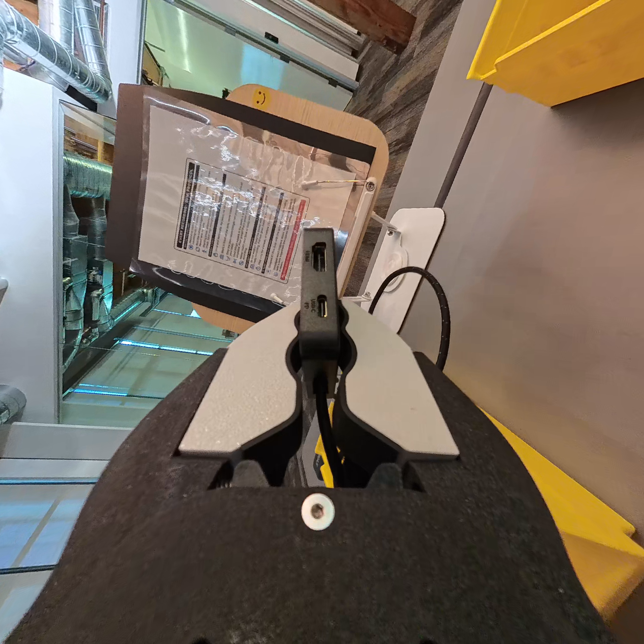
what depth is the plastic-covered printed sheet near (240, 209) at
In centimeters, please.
38.9
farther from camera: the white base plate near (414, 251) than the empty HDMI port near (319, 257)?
Yes.
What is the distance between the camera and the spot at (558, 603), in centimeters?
4.3
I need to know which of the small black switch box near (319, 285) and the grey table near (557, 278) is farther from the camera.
grey table
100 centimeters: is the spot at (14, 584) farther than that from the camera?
Yes.
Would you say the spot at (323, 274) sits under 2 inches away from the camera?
No.
